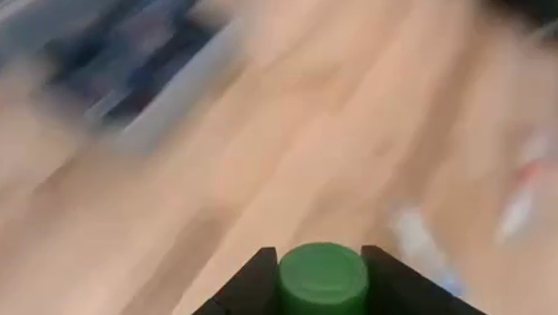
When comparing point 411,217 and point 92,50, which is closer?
point 92,50

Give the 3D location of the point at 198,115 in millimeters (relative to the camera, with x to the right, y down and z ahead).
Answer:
(-70, -36, 356)

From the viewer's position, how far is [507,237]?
377 mm

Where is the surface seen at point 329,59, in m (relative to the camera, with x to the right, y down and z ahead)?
(0.054, -0.103, 0.433)

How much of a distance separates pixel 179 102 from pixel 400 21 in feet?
0.99

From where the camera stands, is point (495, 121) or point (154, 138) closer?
point (154, 138)

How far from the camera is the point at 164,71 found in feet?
1.12

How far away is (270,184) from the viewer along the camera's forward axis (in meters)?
0.34

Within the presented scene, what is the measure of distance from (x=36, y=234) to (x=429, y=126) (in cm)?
36.7

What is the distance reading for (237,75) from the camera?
0.39 meters

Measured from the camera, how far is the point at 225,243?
0.30 metres

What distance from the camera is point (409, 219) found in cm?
35.8

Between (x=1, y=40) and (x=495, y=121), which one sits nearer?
(x=1, y=40)

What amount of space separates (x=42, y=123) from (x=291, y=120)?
0.20 metres

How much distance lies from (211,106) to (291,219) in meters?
0.12

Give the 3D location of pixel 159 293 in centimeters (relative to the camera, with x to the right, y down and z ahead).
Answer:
(-8.3, 9.4, 27.4)

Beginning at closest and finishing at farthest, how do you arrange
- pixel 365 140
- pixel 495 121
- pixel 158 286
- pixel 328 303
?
pixel 328 303
pixel 158 286
pixel 365 140
pixel 495 121

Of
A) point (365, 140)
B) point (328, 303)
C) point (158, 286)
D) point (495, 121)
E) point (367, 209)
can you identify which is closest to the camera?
point (328, 303)

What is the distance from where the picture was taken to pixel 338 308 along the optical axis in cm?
8.1

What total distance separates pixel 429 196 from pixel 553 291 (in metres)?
0.14

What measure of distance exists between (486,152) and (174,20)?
33.7cm

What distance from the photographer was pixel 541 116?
1.570 feet

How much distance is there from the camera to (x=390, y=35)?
480 millimetres
